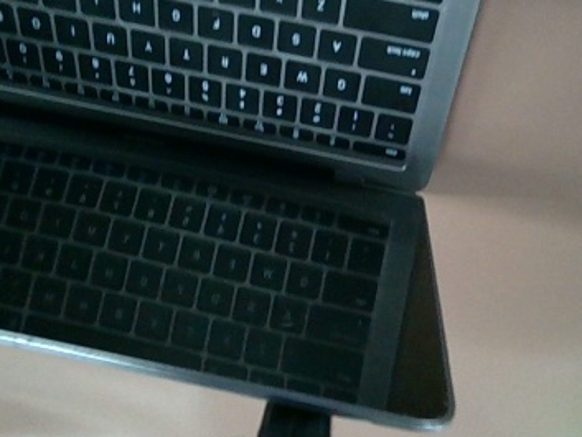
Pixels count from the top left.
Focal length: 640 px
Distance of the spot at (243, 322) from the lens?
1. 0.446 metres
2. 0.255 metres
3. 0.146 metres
2
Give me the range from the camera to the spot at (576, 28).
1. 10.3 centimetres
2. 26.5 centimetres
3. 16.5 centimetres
2
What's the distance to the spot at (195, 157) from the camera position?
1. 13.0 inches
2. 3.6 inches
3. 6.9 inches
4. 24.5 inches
1
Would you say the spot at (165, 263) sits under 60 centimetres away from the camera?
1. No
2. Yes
2
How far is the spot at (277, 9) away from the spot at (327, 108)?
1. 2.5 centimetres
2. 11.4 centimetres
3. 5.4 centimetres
3
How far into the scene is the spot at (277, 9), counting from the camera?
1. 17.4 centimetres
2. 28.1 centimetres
2
